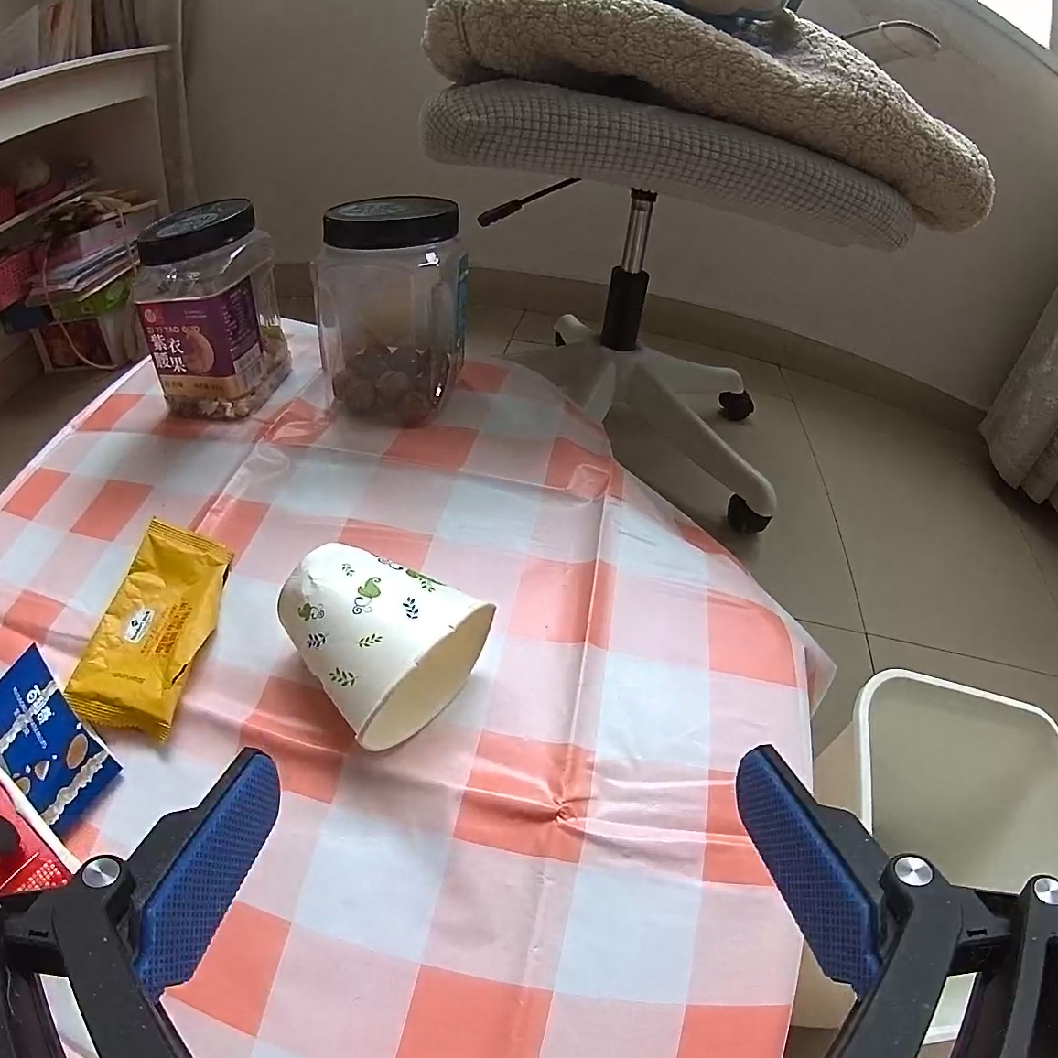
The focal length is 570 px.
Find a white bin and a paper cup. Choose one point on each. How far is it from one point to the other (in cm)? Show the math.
White bin: at (969, 788), depth ≈ 32.4 cm
Paper cup: at (388, 642), depth ≈ 22.8 cm
Offset in the image plane ≈ 44.2 cm
Depth offset = 32.4 - 22.8 = 9.6 cm
Straight-line distance = √(offset in the image plane² + depth offset²) = √(44.2² + 9.6²) = 45.2 cm
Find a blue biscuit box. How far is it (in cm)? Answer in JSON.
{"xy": [49, 742], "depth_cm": 20.9}
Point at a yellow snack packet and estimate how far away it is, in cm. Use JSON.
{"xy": [155, 632], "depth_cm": 27.1}
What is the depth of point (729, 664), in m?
0.29
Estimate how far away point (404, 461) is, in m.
0.38
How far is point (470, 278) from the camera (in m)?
1.14
